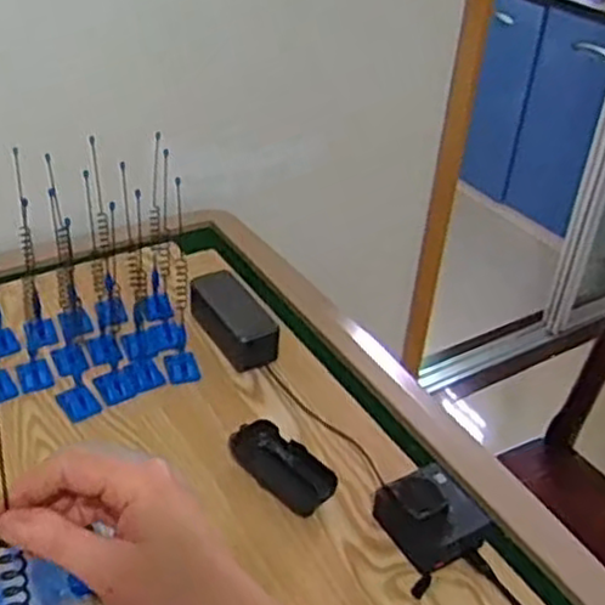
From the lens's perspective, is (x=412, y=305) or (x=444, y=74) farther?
(x=412, y=305)

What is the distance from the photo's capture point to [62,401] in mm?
857

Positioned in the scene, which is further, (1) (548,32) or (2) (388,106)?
(1) (548,32)

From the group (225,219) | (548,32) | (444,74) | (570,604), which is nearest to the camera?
(570,604)

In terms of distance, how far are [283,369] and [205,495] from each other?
7.56 inches

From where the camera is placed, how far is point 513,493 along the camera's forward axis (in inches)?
32.98

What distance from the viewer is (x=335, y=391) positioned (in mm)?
907

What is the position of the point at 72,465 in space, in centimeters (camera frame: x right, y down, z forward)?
(-10.4, 7.3, 36.9)

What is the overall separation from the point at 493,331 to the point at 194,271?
1.64m

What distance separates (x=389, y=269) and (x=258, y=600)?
4.422ft

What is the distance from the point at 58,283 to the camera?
2.986 ft

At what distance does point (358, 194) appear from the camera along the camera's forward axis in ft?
5.30

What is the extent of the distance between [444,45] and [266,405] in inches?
32.65

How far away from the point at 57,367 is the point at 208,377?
0.17 m

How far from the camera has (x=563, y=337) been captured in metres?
2.53

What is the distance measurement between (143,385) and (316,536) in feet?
0.83

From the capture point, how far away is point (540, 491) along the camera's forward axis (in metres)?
1.38

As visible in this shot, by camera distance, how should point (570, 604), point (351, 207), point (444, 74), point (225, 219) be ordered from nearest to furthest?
1. point (570, 604)
2. point (225, 219)
3. point (444, 74)
4. point (351, 207)

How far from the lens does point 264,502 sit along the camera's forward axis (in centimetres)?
78.4

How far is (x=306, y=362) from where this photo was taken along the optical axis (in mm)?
940

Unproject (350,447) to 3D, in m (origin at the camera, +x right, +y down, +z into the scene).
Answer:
(0.047, 0.144, 0.842)

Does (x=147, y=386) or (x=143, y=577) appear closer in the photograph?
(x=143, y=577)

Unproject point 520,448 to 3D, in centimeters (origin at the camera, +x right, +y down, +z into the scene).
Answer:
(35.9, 23.9, 140.2)
